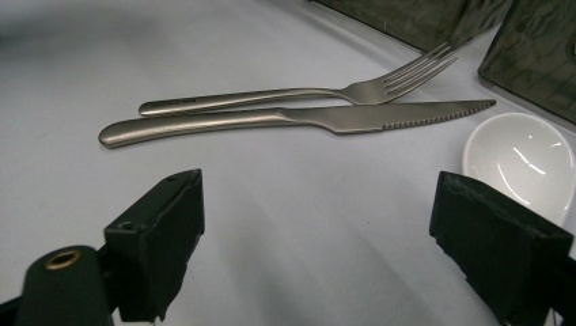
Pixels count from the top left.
Q: Work out how far pixel (420, 249) is from the camera's viewpoint. Measure in cm. No need to be exact.
A: 12 cm
Q: Tell me the distance between the camera and pixel (387, 55). Measure in cm. No need to be exact.
A: 21 cm
Q: how far apart pixel (481, 129) and pixel (16, 219)
Measure in cm. No need to be exact.
A: 23 cm
Q: which of pixel (572, 212) and pixel (16, 219) does the camera see from farther away
A: pixel (16, 219)
Q: how far is it pixel (420, 249) to pixel (387, 55)
Measure in cm. No need to be exact.
A: 14 cm
Q: quick q: pixel (48, 294) farther from cam than pixel (481, 129)? True or false?
A: false
Q: Give me the range from the camera to pixel (444, 155). Measure in cm. No need to be exact.
A: 15 cm
